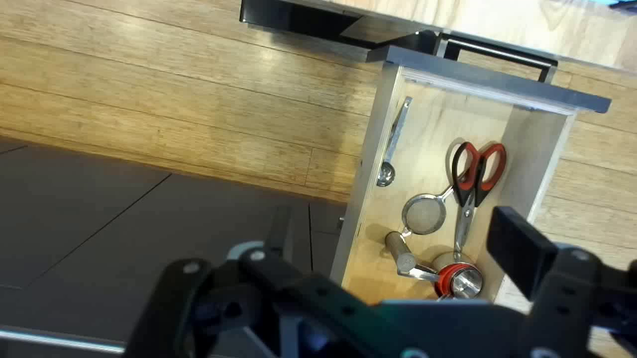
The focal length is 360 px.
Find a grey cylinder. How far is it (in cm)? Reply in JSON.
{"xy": [400, 252], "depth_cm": 57.6}
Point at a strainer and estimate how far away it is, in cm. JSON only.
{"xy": [423, 214], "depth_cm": 63.1}
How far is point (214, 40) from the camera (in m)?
1.120
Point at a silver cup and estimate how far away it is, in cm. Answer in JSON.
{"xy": [467, 283], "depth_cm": 61.5}
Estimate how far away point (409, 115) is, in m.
0.584
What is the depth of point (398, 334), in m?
0.074
